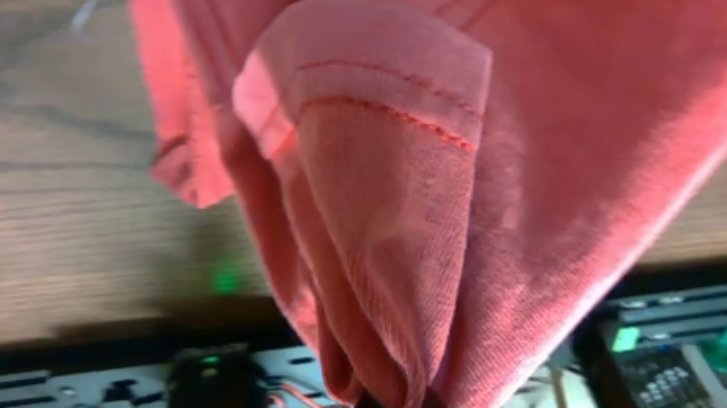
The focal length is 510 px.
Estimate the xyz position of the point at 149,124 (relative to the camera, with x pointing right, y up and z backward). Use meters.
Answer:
(-0.100, 0.037, -0.250)

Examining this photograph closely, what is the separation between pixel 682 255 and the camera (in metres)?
0.328

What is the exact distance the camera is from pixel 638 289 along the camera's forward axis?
1.069 feet

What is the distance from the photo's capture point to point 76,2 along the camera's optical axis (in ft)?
0.709

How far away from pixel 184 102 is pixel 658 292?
0.309 meters

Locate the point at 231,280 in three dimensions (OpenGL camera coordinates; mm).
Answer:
(-79, -47, -314)

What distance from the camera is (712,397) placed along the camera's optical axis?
1608 millimetres

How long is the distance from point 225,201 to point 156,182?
1.37 inches

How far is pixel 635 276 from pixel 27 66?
0.361m

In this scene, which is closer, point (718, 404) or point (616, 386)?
point (616, 386)

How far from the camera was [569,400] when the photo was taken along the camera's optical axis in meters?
1.671

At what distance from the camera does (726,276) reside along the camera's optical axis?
327mm

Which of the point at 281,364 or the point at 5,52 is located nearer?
the point at 5,52

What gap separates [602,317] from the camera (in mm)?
329

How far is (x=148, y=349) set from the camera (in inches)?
12.87

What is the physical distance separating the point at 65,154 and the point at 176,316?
12.2cm

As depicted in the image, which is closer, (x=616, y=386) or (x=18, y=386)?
(x=616, y=386)
